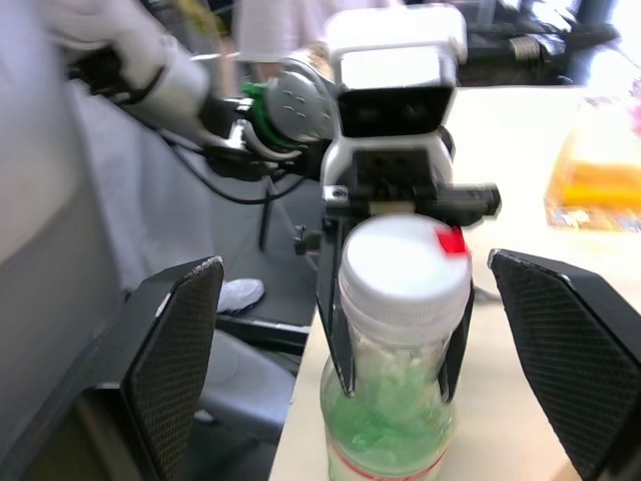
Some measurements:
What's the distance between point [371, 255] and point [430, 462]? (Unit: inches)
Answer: 4.0 in
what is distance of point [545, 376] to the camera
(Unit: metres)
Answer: 0.080 m
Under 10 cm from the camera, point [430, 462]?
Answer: no
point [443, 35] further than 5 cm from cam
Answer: yes
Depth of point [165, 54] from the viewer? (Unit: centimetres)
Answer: 29.9 cm
